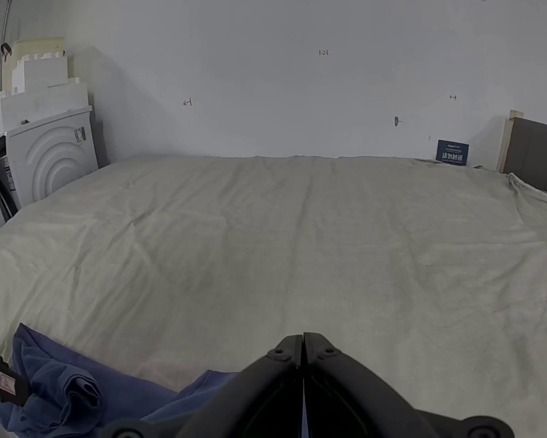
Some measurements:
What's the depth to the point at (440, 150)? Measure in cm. 98.5
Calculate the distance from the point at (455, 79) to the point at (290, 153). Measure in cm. 86.7
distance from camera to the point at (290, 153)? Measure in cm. 114.1
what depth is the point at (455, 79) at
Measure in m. 0.819
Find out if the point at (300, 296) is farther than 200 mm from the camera yep
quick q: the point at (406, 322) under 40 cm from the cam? yep
